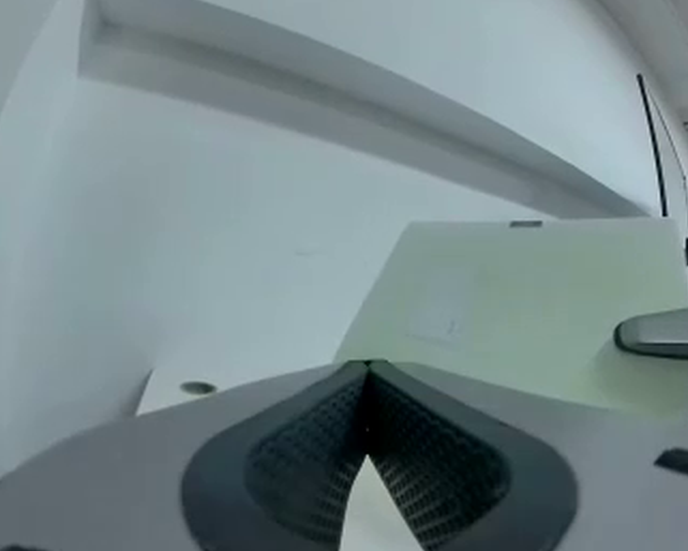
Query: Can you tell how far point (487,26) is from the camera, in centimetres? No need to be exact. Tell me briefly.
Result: Point (487,26) has a depth from the camera of 86 centimetres.
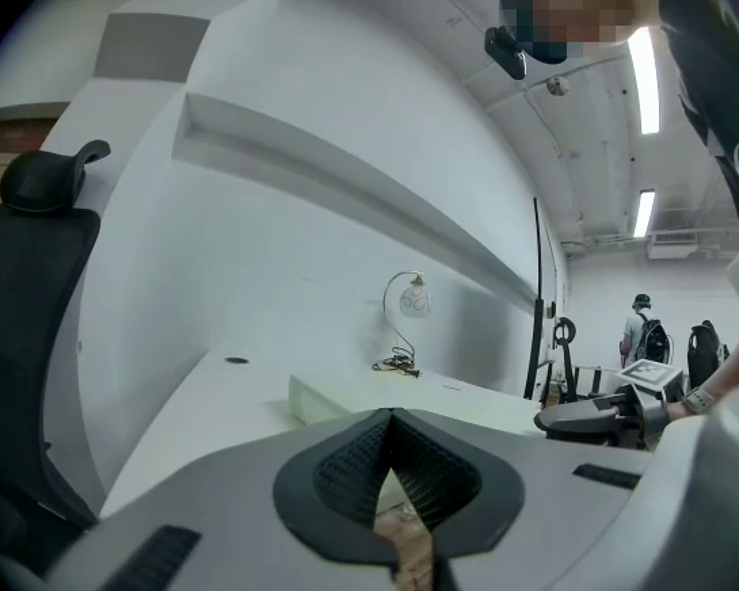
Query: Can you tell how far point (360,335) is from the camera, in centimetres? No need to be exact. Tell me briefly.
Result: Point (360,335) has a depth from the camera of 84 centimetres.
